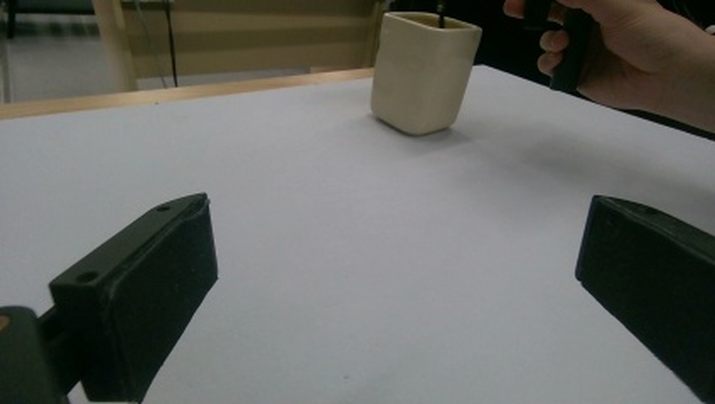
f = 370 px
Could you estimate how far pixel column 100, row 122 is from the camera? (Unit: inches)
13.0 inches.
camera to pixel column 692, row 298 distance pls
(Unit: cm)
6.6 centimeters.
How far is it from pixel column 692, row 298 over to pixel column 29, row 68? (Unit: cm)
310.8 centimeters.
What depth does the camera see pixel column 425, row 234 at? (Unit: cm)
25.6 centimeters.
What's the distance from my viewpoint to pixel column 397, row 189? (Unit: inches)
11.8 inches.
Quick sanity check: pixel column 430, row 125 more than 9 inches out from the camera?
Yes.
